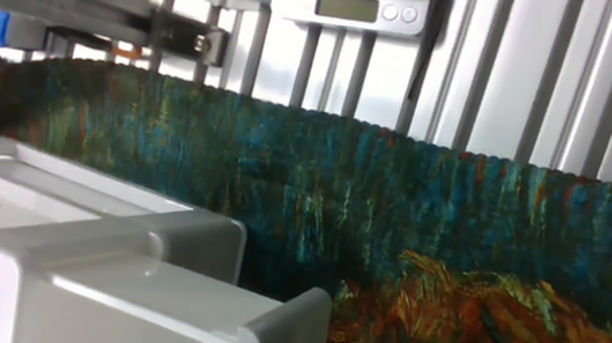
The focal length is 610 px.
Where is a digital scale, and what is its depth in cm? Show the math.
Position in the image: (376, 7)
Opposite edges: (273, 9), (428, 9)
Apparent span = 428 - 273 = 155 px
Actual span ≈ 10.5 cm
Distance = focal length * actual span / apparent span = 610 * 10.5 / 155 = 41.3 cm
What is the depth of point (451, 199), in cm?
39.3
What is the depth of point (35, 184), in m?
0.418
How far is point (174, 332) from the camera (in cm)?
25.3
